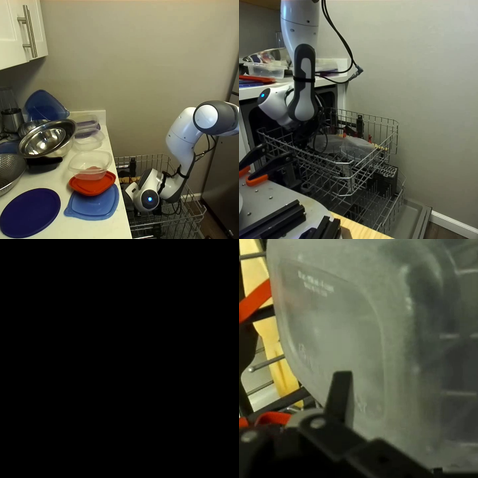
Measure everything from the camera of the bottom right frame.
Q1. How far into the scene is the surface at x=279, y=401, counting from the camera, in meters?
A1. approximately 0.344 m

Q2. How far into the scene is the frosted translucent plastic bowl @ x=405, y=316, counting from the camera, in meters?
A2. approximately 0.153 m

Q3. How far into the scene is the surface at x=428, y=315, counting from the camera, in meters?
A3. approximately 0.154 m

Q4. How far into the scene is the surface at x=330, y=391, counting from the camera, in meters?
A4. approximately 0.139 m

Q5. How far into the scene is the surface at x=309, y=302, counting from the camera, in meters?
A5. approximately 0.225 m

